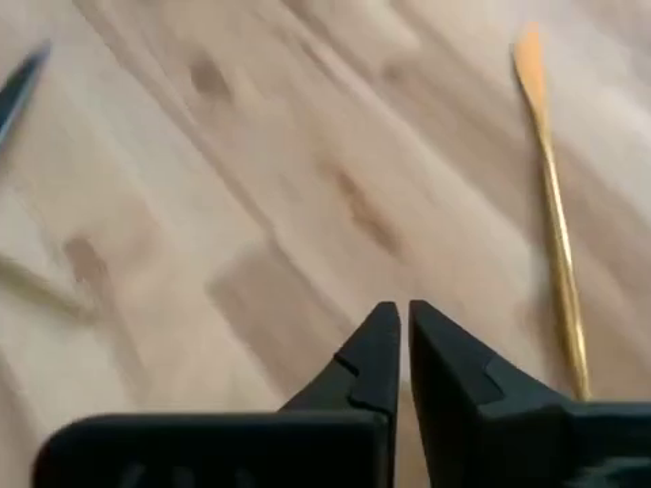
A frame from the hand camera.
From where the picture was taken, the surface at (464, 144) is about 22.2cm away.
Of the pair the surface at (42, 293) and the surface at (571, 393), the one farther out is the surface at (42, 293).
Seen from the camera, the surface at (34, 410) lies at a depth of 19.9cm.
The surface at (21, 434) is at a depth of 19.6cm.
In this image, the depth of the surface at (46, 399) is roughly 20.0cm.
